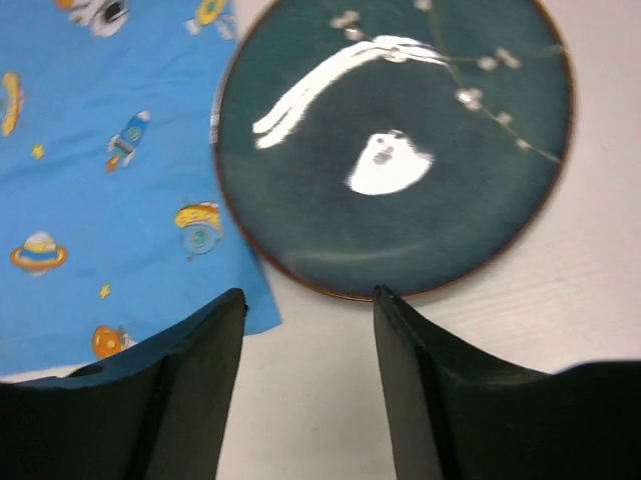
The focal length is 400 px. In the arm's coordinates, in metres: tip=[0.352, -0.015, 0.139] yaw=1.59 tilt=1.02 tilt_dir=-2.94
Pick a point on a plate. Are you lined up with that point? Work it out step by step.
Plate: at (393, 135)
Going straight down, the gripper lands at: (363, 292)
Offset right in the picture ≈ 0.022 m
Offset up in the picture ≈ 0.100 m
Picture right, in the arm's axes = (cos(yaw), sin(yaw)) = (cos(1.59), sin(1.59)) = (-0.019, 1.000)
Picture up, in the arm's axes = (-sin(yaw), cos(yaw)) = (-1.000, -0.019)
Move = offset right × picture right + offset up × picture up = 0.022 × (-0.019, 1.000) + 0.100 × (-1.000, -0.019) = (-0.100, 0.020) m
Target = tip + move = (0.352, -0.015) + (-0.100, 0.020) = (0.252, 0.005) m
Length of the move = √((-0.100)² + 0.020²) = 0.102 m
Lined up (within 0.02 m)? 0.102 ≥ 0.02, so no
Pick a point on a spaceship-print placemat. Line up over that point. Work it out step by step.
Spaceship-print placemat: at (121, 240)
Going straight down, the gripper lands at: (363, 292)
Offset right in the picture ≈ -0.193 m
Offset up in the picture ≈ 0.044 m
Picture right, in the arm's axes = (cos(yaw), sin(yaw)) = (cos(1.59), sin(1.59)) = (-0.019, 1.000)
Picture up, in the arm's axes = (-sin(yaw), cos(yaw)) = (-1.000, -0.019)
Move = offset right × picture right + offset up × picture up = -0.193 × (-0.019, 1.000) + 0.044 × (-1.000, -0.019) = (-0.040, -0.194) m
Target = tip + move = (0.352, -0.015) + (-0.040, -0.194) = (0.312, -0.209) m
Length of the move = √((-0.040)² + (-0.194)²) = 0.198 m
Lined up already (within 0.02 m)? 0.198 ≥ 0.02, so no
